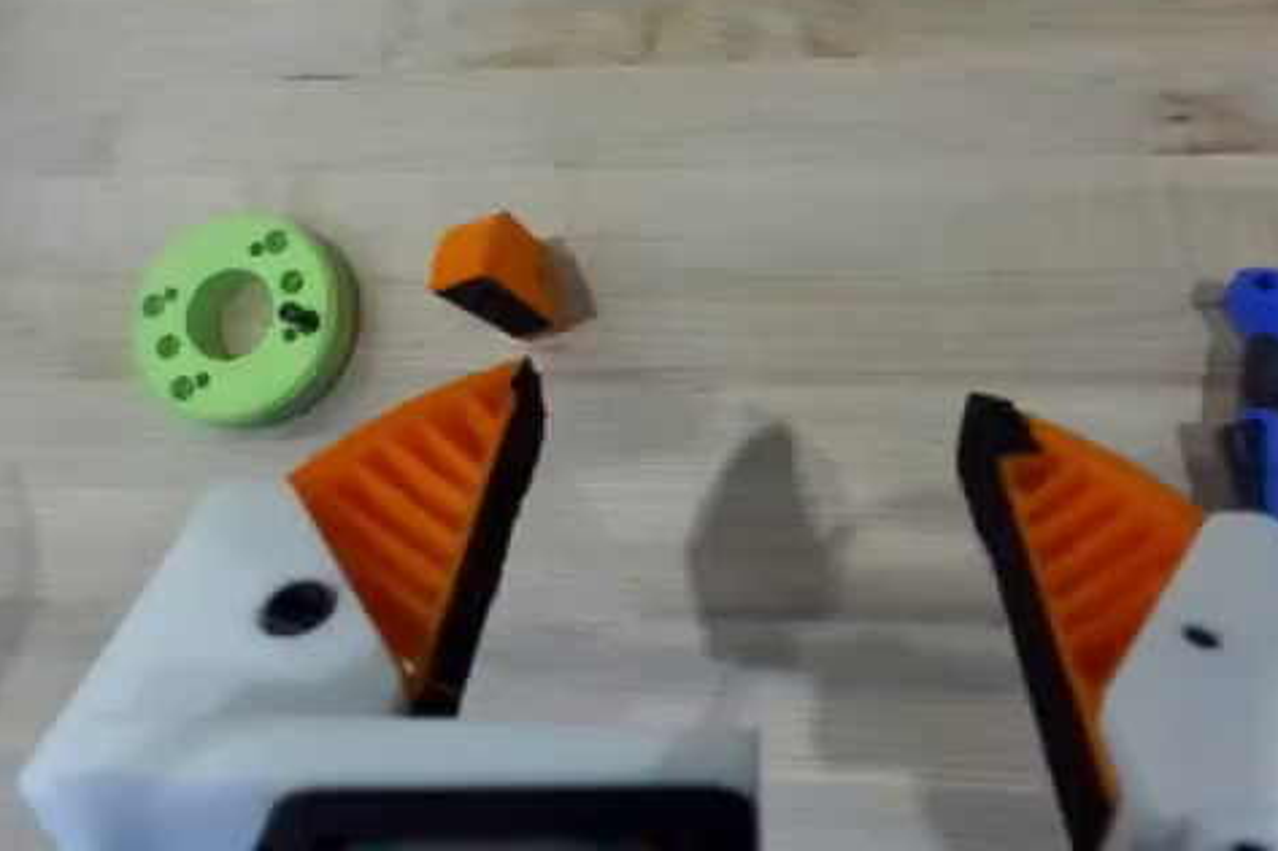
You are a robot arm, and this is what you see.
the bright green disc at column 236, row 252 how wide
9.1 centimeters wide.
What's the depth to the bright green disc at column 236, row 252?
40.4 centimeters from the camera.
